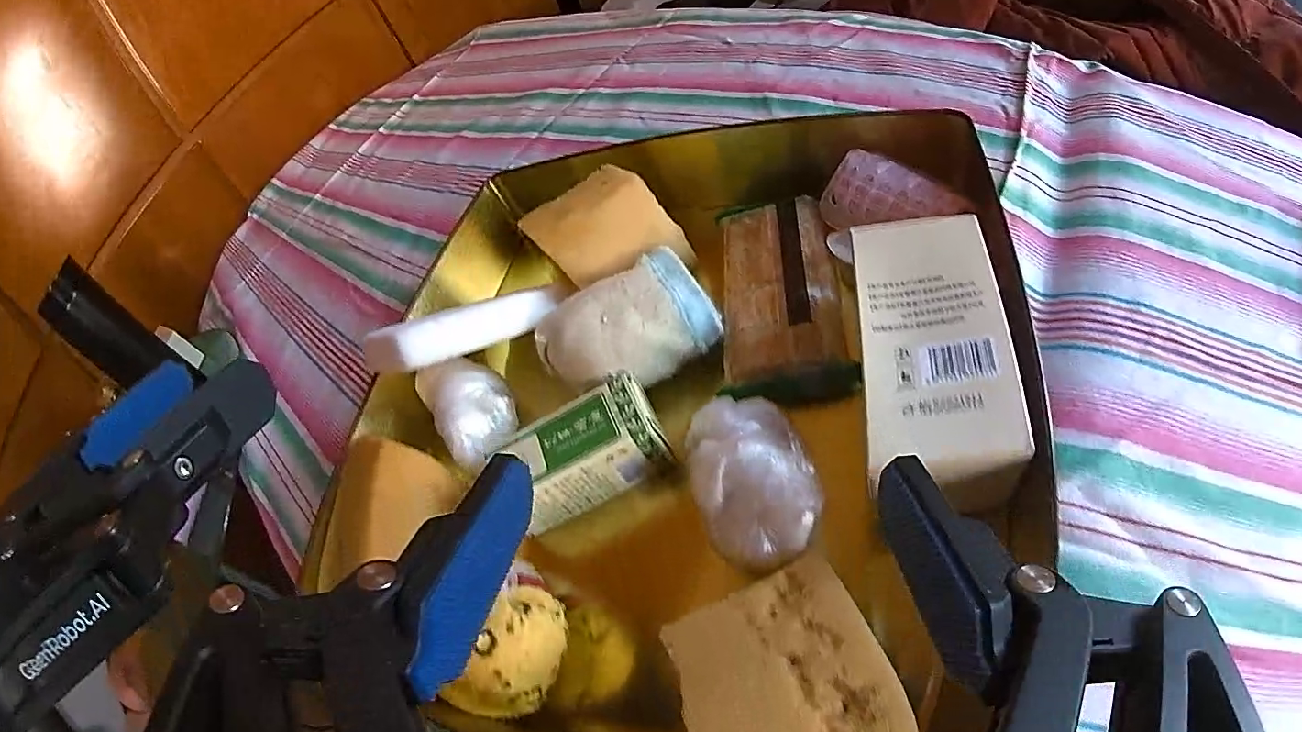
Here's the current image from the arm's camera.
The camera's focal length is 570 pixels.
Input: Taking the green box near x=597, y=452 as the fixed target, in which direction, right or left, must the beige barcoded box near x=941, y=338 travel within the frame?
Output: Left
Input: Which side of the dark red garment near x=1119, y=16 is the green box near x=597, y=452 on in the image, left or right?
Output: Left
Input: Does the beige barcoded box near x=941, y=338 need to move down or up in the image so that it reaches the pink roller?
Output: Up
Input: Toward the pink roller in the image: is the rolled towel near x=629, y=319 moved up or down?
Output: Up
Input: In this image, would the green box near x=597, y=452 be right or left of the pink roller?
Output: Left
